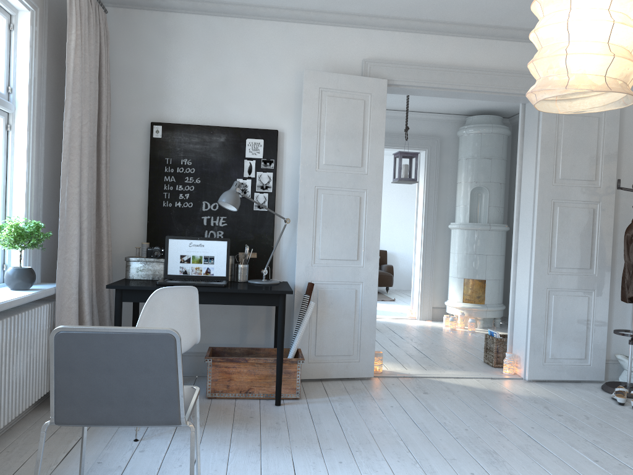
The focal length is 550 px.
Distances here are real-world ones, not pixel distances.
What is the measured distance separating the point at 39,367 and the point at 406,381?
8.52 feet

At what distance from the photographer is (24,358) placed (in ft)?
9.67

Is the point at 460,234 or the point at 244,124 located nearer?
the point at 244,124

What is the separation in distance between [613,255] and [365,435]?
284 cm

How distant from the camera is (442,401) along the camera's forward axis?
3.82 metres

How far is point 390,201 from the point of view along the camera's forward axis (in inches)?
453

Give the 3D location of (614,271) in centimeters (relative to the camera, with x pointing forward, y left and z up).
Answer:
(459, -250, -20)

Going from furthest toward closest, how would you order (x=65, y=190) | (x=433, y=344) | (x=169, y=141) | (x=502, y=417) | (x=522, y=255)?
(x=433, y=344) > (x=522, y=255) > (x=169, y=141) > (x=502, y=417) > (x=65, y=190)

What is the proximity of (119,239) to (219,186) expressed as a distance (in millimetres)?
851

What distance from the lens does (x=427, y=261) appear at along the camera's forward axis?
7.48 metres

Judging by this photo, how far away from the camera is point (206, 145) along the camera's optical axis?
13.6 feet

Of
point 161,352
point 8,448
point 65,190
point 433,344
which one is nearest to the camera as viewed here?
point 161,352

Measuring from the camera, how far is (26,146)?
10.5ft

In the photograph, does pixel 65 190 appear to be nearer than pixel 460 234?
Yes

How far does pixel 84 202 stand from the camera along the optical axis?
135 inches

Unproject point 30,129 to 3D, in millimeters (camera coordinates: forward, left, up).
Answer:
(3225, 1682, 694)

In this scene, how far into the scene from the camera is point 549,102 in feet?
6.35

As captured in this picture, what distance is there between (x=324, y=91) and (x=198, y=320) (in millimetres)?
2027

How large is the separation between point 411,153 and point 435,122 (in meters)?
1.98

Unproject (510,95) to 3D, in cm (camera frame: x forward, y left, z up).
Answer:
(444, -157, 123)

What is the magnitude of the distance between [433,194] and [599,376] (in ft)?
11.6

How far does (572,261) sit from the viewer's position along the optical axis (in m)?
4.45
